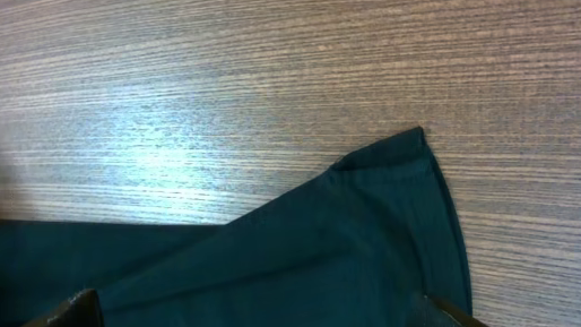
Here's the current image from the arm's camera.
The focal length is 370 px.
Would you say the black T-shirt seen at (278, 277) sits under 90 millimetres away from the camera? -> no
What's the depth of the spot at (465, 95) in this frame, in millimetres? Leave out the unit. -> 173
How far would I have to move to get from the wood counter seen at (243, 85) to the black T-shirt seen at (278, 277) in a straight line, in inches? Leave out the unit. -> 4.2
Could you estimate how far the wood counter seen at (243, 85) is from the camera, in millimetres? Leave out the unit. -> 206
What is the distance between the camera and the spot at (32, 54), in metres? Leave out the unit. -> 0.255
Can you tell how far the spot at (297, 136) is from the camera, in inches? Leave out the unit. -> 7.7
